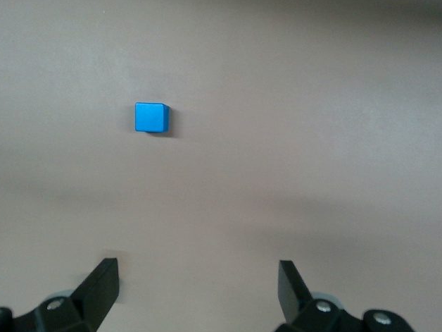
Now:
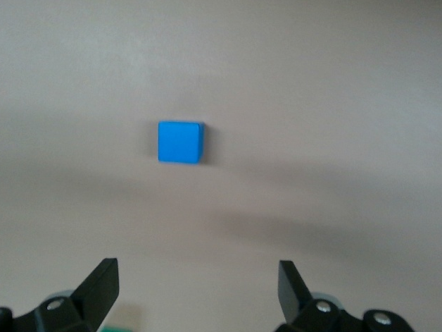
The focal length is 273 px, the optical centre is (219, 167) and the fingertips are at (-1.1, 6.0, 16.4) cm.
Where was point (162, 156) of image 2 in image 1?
[138, 126]
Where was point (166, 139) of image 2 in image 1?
[141, 114]
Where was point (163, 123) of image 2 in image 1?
[139, 102]
